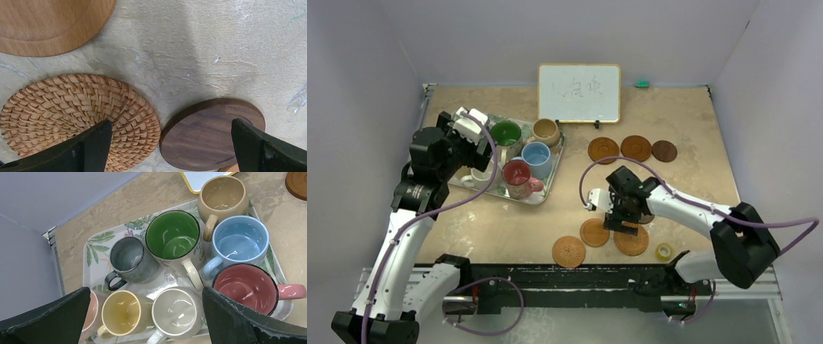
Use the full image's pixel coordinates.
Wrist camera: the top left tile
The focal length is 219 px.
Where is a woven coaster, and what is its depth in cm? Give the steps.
Position in the image: (76, 113)
Edge pixels: (4, 104), (160, 136)
Size in pixels = √((160 − 4)² + (136 − 104)²) = 159 px
True size ≈ 10.3 cm
Distance = focal length × true size ÷ size in pixels = 219 × 10.3 ÷ 159 = 14.2 cm
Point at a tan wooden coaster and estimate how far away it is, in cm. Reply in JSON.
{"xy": [54, 8], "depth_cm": 9.7}
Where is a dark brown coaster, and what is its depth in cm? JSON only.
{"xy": [209, 138], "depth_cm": 17.9}
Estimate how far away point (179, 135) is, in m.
0.170
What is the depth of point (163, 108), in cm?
15.7
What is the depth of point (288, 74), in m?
0.154
